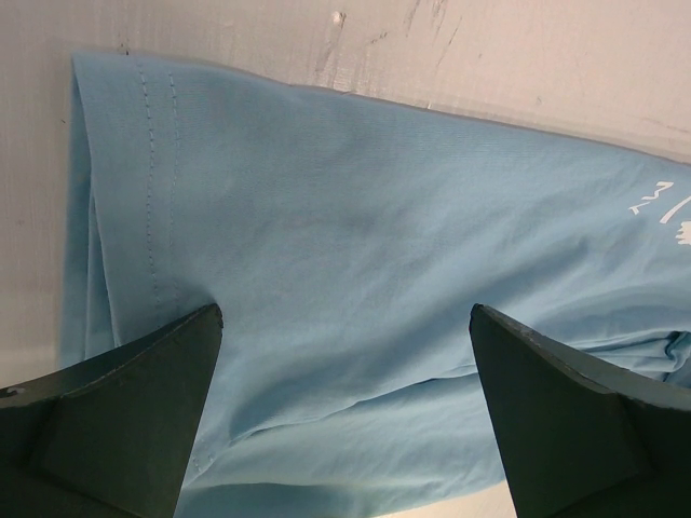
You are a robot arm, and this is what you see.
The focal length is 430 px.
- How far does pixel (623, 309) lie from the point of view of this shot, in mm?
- approx. 229mm
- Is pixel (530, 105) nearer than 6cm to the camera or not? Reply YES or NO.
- NO
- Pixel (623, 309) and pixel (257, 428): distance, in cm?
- approx. 20.0cm
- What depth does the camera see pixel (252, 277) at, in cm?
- approx. 14.1cm
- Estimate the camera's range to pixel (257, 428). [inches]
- approx. 6.5in
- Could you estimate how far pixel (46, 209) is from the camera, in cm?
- approx. 11.1cm
